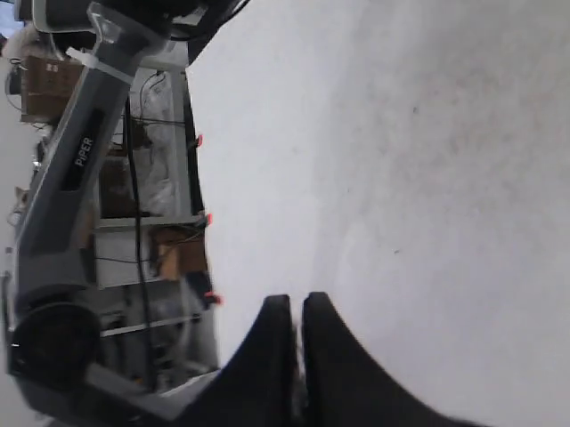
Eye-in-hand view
Operator: The surface at <233, 326> and the surface at <374, 334>: which is further from the camera?
Robot: The surface at <233, 326>
Operator: Of the surface at <29, 311> and the surface at <254, 127>, which sits deeper in the scene?
Robot: The surface at <254, 127>
Operator: Estimate the distance between the camera and the surface at <508, 89>. [inches]
Robot: 12.2 inches
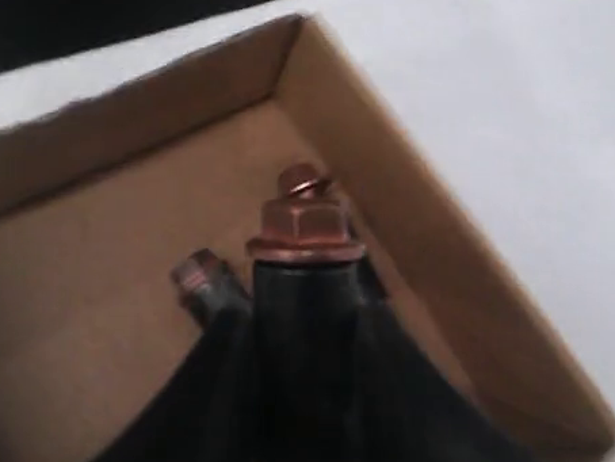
Operator: The surface at <454, 451> and the surface at <366, 351>: which is further from the camera?
Robot: The surface at <366, 351>
Operator: Of the surface at <237, 235> and the surface at <316, 407>, which sits deeper in the scene?
Robot: The surface at <237, 235>
Operator: Estimate the distance between the camera and the surface at <236, 325>. [inches]
Robot: 4.2 inches
